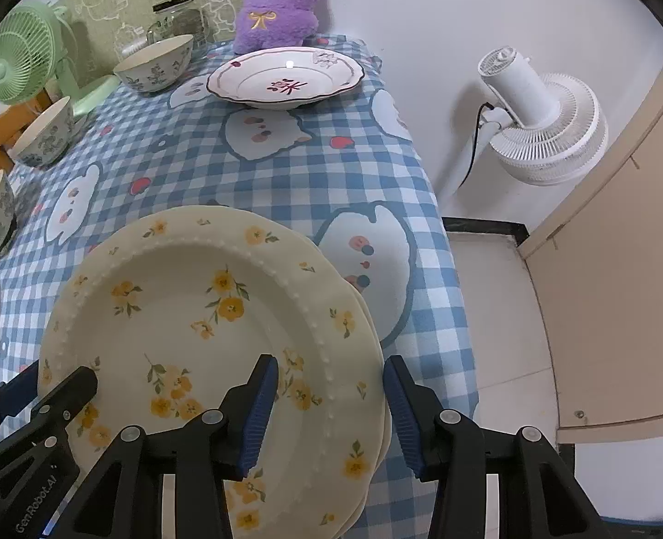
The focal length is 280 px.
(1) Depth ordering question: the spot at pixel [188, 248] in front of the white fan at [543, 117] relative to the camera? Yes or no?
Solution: Yes.
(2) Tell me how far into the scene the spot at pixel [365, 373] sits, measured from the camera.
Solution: Around 10.5 centimeters.
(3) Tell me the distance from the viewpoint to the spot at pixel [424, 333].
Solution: 16.7 centimeters or so.
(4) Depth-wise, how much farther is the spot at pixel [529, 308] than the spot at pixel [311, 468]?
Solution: Around 89.1 centimeters deeper.
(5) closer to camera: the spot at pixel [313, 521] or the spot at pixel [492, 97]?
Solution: The spot at pixel [313, 521] is nearer.
